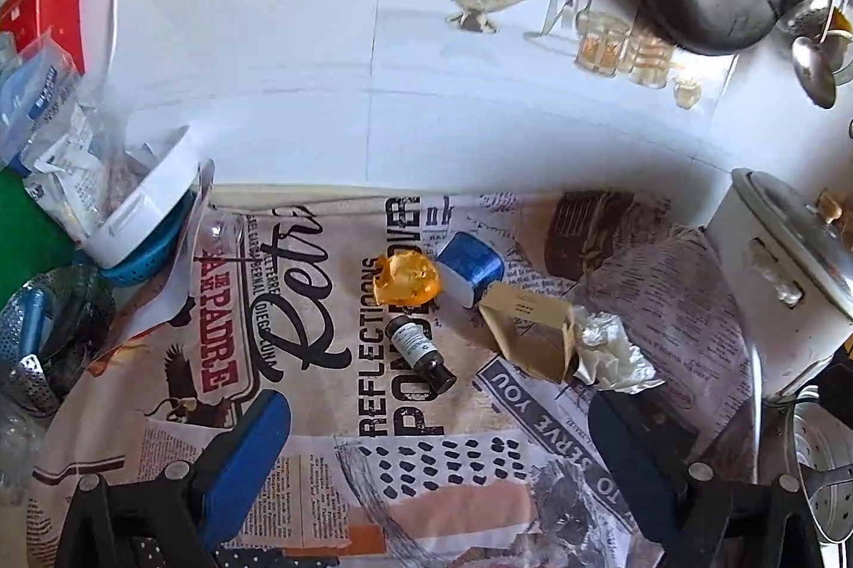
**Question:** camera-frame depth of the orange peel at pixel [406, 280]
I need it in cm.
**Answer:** Roughly 32.7 cm.

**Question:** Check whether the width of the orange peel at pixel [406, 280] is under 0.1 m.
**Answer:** yes

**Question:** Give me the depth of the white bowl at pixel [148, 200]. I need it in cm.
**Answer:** Somewhere near 23.5 cm.

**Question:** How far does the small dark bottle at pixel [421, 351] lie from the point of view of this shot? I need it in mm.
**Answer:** Estimated at 290 mm.

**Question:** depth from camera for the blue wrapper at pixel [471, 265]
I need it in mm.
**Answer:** About 324 mm.

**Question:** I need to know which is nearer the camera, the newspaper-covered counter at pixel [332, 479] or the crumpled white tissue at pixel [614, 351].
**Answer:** The newspaper-covered counter is closer to the camera.

